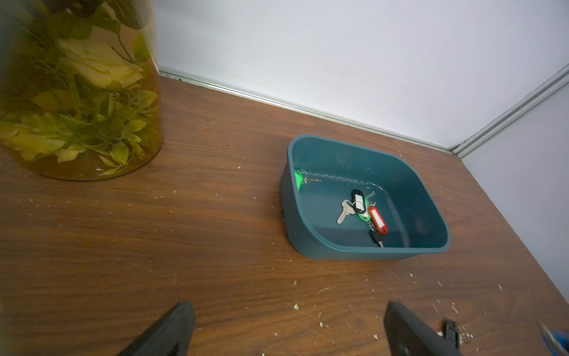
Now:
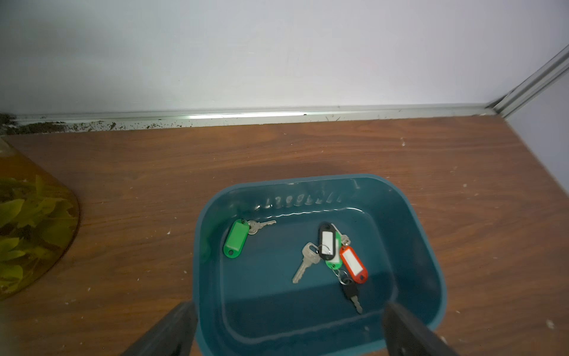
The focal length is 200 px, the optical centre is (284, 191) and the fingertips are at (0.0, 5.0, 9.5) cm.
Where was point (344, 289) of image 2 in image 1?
[373, 234]
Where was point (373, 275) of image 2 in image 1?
[391, 231]
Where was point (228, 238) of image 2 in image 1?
[295, 179]
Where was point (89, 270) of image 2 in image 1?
[174, 178]
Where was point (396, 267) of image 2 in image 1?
[407, 228]
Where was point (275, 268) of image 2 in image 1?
[323, 211]
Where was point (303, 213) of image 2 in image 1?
[340, 178]
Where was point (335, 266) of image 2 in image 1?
[366, 218]
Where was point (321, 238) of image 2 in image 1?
[354, 198]
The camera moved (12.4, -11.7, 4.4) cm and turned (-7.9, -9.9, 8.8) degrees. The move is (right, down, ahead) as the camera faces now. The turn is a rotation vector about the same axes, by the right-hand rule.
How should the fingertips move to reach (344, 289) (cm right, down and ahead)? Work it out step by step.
In image 1: (373, 234)
Lens distortion: small
With the camera's turn undone = (373, 234) rotated by (7.9, 9.9, -8.8) degrees = (420, 191)
Parallax in y = 191 - 289 = -98 px
Pixels from centre = 191 - 191 = 0 px
Depth = (focal length × move down - pixels from centre × move ahead) / parallax = (200 × (-11.7) - 0 × 4.4) / (-98) = (-2340 - 0) / (-98) = -2340 / (-98) = 23.9 cm
Right of the camera ≈ 7.2 cm
Down from the camera ≈ 10.8 cm
From the fingertips = (right, down, depth) - fingertips = (7.2, 10.8, 23.9) - (0.0, 5.0, 9.5) = (7.2, 5.8, 14.4) cm
Between the fingers? no
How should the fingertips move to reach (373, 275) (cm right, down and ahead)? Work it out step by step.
In image 1: (391, 231)
Lens distortion: small
With the camera's turn undone = (391, 231) rotated by (7.9, 9.9, -8.8) degrees = (442, 185)
Parallax in y = 185 - 275 = -90 px
Pixels from centre = 185 - 191 = -6 px
Depth = (focal length × move down - pixels from centre × move ahead) / parallax = (200 × (-11.7) - (-6) × 4.4) / (-90) = (-2340 - (-26.4)) / (-90) = -2313.6 / (-90) = 25.7 cm
Right of the camera ≈ 11.5 cm
Down from the camera ≈ 10.0 cm
From the fingertips = (right, down, depth) - fingertips = (11.5, 10.0, 25.7) - (0.0, 5.0, 9.5) = (11.5, 5.0, 16.2) cm
Between the fingers? no
